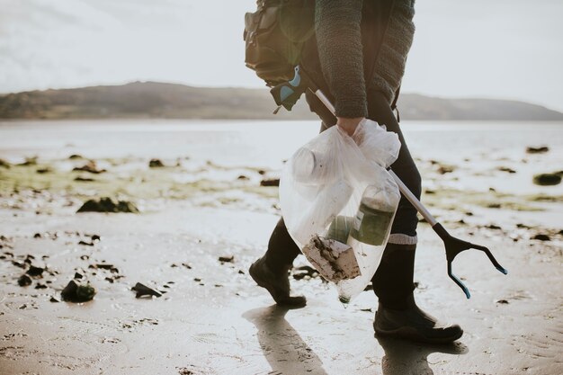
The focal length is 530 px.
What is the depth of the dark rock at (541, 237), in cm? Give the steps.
Endpoints: (532, 236), (550, 239)
Actual size ≈ 17.3 cm
Apparent size = sqrt((550 - 532)^2 + (239 - 236)^2) = 18 px
Distance = focal length * actual size / apparent size = 530 * 17.3 / 18 = 509.4 cm
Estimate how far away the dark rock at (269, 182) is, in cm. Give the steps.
Endpoints: (260, 182), (279, 182)
Actual size ≈ 33.4 cm
Apparent size = 279 - 260 = 19 px
Distance = focal length * actual size / apparent size = 530 * 33.4 / 19 = 931.7 cm
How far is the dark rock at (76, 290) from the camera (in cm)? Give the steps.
Endpoints: (62, 289), (93, 297)
Actual size ≈ 19.4 cm
Apparent size = sqrt((93 - 62)^2 + (297 - 289)^2) = 32 px
Distance = focal length * actual size / apparent size = 530 * 19.4 / 32 = 321.3 cm
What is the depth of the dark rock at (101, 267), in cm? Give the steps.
Endpoints: (88, 265), (118, 271)
Actual size ≈ 22.2 cm
Apparent size = sqrt((118 - 88)^2 + (271 - 265)^2) = 31 px
Distance = focal length * actual size / apparent size = 530 * 22.2 / 31 = 379.5 cm
